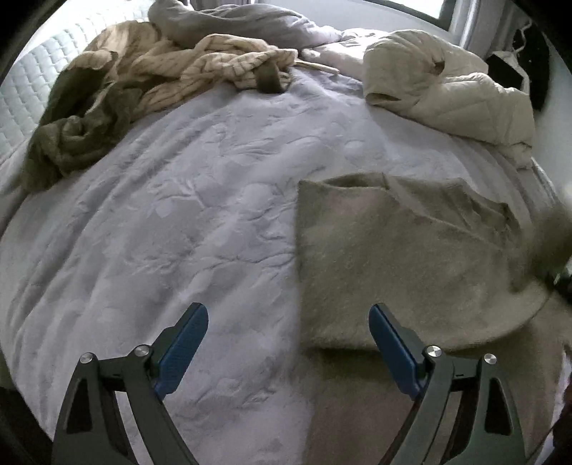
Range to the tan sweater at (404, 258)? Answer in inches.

6.3 inches

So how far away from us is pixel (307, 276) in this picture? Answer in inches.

6.5 inches

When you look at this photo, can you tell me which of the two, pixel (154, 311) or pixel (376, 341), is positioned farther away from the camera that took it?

pixel (154, 311)

